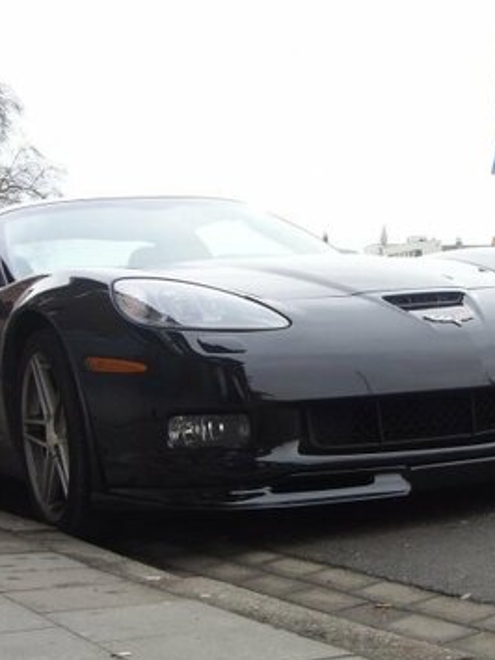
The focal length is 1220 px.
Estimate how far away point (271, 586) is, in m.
3.936
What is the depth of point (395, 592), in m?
3.695
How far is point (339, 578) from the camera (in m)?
3.937
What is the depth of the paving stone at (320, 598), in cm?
368.8
